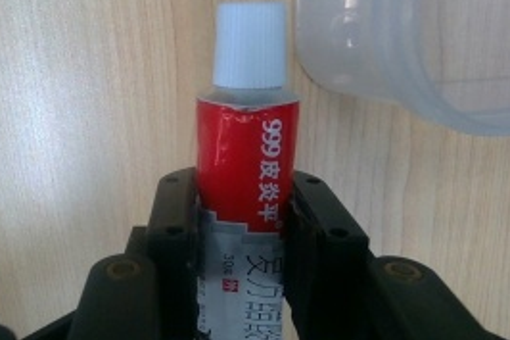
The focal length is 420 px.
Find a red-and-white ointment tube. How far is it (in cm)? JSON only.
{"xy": [238, 177], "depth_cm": 8.6}
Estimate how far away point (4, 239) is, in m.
0.22
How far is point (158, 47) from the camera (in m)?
0.20
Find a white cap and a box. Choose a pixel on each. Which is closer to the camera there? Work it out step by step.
White cap: at (250, 45), depth: about 8.3 cm
Box: at (453, 43), depth: about 21.4 cm
Depths: 8.3 < 21.4
Closer to the camera: white cap
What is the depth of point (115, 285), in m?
0.07
